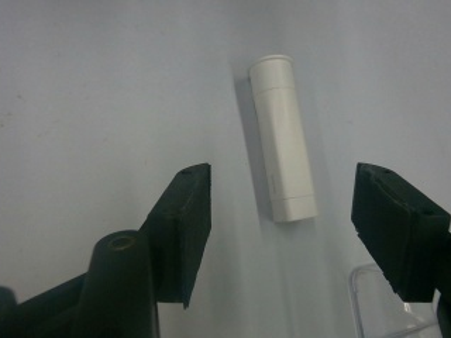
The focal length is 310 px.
the smooth white cylindrical tube long side:
8.7cm
range to the smooth white cylindrical tube:
15.8cm
the smooth white cylindrical tube_width:
2.2cm
